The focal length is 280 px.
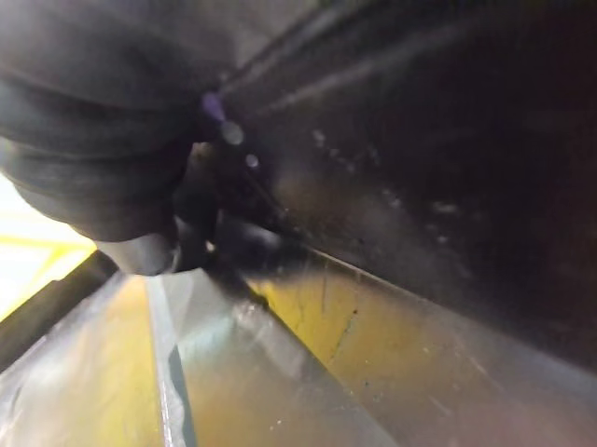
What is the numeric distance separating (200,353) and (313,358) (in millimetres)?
49

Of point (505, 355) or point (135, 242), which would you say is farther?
point (135, 242)

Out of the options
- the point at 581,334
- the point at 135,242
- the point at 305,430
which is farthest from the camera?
the point at 135,242

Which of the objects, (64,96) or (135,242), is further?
(135,242)

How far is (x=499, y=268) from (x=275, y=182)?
0.048m

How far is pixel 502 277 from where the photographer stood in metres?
0.043

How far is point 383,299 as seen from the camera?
6.3 cm

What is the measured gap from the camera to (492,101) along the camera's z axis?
0.058 metres

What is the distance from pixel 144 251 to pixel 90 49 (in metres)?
0.067

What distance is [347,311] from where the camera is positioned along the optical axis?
0.223 feet

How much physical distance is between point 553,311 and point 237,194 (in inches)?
3.12

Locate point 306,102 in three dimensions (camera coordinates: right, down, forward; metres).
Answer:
(0.003, -0.022, 0.048)

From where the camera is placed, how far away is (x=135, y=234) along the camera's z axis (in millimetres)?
82

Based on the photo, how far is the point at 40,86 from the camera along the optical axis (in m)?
0.042

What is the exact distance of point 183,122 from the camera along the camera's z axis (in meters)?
0.063

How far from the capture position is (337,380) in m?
0.062

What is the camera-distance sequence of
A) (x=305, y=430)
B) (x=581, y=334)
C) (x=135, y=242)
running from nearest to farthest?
(x=581, y=334)
(x=305, y=430)
(x=135, y=242)

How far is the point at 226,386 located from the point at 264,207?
54 mm

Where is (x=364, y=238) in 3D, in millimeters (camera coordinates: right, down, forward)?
(16, 1, 60)

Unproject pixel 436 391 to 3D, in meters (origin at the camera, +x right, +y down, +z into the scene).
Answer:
(0.025, 0.027, 0.048)

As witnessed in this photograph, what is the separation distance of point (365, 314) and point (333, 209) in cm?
2.5

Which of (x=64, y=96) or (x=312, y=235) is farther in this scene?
(x=312, y=235)

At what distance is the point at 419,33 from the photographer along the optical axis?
0.193ft
